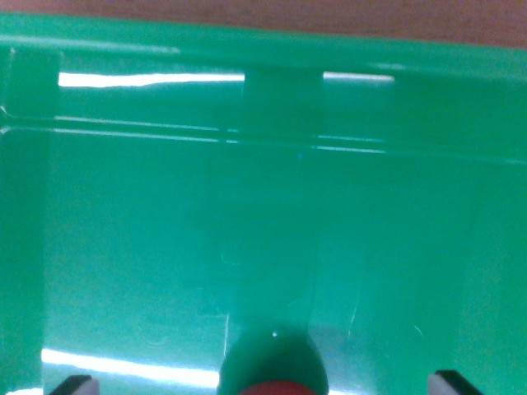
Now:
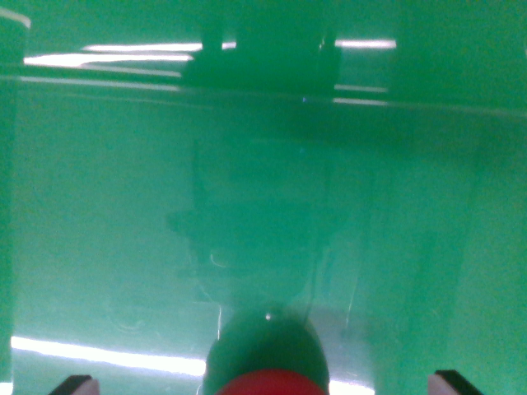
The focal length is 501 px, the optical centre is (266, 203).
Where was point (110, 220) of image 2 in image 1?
[139, 251]
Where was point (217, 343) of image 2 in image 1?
[231, 356]
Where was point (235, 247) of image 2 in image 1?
[245, 273]
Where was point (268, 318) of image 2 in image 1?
[274, 335]
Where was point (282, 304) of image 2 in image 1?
[287, 322]
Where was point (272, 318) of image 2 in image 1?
[278, 334]
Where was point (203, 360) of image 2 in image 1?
[218, 372]
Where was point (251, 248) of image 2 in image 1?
[260, 274]
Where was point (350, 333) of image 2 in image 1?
[346, 347]
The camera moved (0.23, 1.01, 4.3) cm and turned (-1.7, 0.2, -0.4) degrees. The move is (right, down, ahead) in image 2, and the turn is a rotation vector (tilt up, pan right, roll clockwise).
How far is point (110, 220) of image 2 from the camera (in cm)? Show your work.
Match in image 1: (139, 251)
Lens distortion: small
Without the rotation = (139, 251) rotated by (1.7, -0.2, 0.4) degrees = (137, 235)
Parallax in x = 137 - 110 = 27 px
Pixels from centre = 137 - 266 = -129 px
Depth = (focal length * move right - pixels from centre * move ahead) / parallax = (501 * 0.23 - (-129) * 4.3) / 27 = (115.23 - (-554.7)) / 27 = 669.93 / 27 = 24.8 cm
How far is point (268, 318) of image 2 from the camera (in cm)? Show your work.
Match in image 1: (274, 335)
Lens distortion: small
Without the rotation = (274, 335) rotated by (1.7, -0.2, 0.4) degrees = (271, 319)
Parallax in x = 271 - 268 = 3 px, too small to triangulate
Estimated depth ~ 26.4 cm
